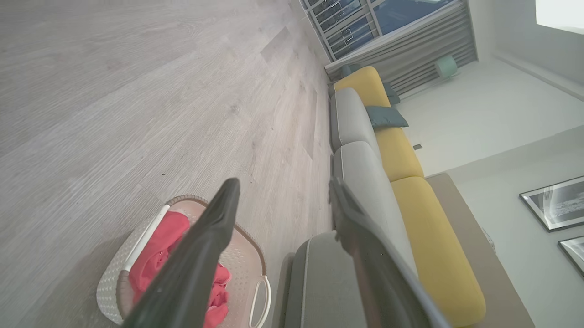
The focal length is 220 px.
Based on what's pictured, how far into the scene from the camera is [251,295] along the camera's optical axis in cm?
51.2

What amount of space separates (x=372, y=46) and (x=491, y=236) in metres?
3.05

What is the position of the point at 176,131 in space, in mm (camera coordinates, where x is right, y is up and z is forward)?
(-340, 77, 669)

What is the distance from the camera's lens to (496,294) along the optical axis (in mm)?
1407

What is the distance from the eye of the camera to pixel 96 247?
0.41 meters

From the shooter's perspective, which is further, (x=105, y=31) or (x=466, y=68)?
(x=466, y=68)

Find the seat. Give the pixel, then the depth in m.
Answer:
(320,282), 0.703 m

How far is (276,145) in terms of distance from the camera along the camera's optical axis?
1.20m

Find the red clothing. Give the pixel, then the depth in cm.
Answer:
(155, 255), 37.7 cm

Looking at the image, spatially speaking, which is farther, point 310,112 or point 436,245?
point 310,112

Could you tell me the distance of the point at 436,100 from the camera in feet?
11.07

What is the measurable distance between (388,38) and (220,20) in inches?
127.16

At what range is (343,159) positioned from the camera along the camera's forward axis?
1874mm

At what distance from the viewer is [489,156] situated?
7.446 feet

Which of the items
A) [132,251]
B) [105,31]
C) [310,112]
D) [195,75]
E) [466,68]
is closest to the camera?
[132,251]

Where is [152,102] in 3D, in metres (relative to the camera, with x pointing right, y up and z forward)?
(-0.394, 0.158, 0.633)

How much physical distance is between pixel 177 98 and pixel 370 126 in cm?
219.7

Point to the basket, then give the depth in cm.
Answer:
[248,255], 55.8 cm

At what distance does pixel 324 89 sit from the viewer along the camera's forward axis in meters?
3.04

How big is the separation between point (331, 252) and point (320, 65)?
3285mm
